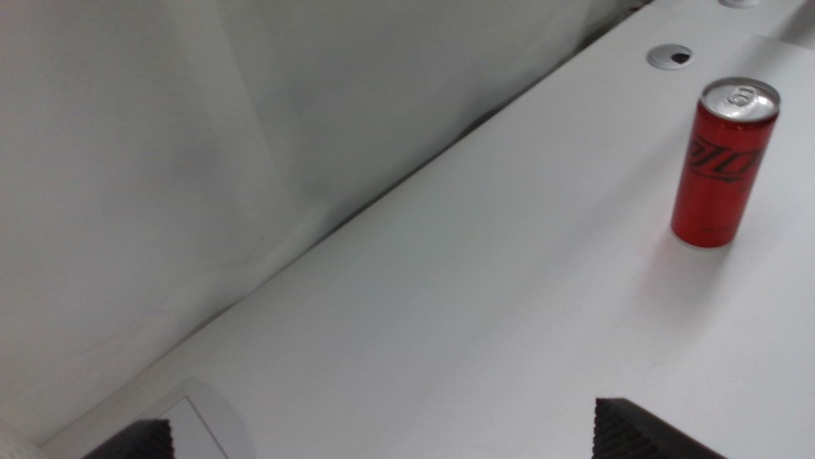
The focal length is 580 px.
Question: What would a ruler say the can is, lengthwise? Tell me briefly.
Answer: 5.2 inches or so.

